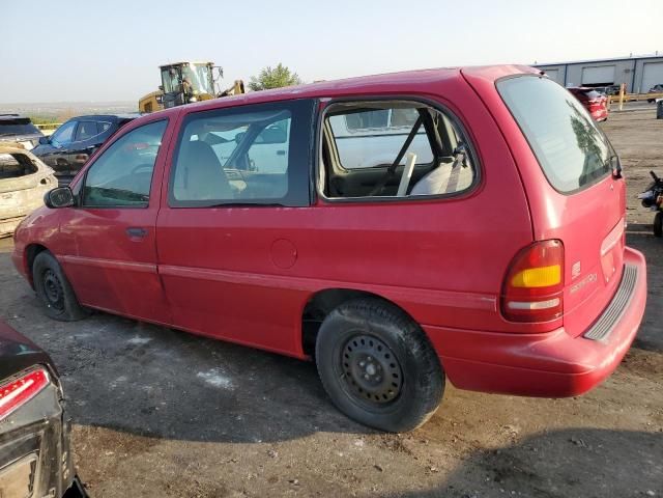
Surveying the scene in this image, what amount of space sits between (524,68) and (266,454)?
245 centimetres

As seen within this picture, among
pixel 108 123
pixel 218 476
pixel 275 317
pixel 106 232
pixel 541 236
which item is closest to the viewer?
pixel 541 236

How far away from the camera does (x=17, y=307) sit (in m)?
5.16

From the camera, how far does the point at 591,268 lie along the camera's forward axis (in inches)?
99.7

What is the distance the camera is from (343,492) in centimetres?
243

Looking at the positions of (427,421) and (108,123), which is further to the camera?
(108,123)

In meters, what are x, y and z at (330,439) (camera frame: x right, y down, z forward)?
(0.00, 1.01, 2.82)

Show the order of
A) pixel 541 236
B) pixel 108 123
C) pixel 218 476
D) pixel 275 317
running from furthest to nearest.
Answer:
pixel 108 123, pixel 275 317, pixel 218 476, pixel 541 236

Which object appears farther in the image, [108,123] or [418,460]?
[108,123]

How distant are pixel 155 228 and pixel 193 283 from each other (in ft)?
1.48

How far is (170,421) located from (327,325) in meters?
1.09

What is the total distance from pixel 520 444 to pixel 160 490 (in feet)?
5.82

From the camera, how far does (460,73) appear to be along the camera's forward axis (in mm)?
2516

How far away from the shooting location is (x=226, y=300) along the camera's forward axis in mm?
3266

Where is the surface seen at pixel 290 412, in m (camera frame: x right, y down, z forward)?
(-0.24, 0.94, 3.08)

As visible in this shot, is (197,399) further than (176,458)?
Yes

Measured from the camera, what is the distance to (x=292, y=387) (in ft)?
11.0

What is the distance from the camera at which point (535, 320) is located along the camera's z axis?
2252 millimetres

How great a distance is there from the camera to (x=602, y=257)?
106 inches

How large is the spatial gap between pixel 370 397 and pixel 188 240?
1.46m

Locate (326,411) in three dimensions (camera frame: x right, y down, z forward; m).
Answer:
(-0.03, 0.93, 3.08)

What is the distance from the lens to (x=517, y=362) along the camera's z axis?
2.29 meters

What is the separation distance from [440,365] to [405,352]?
197 millimetres
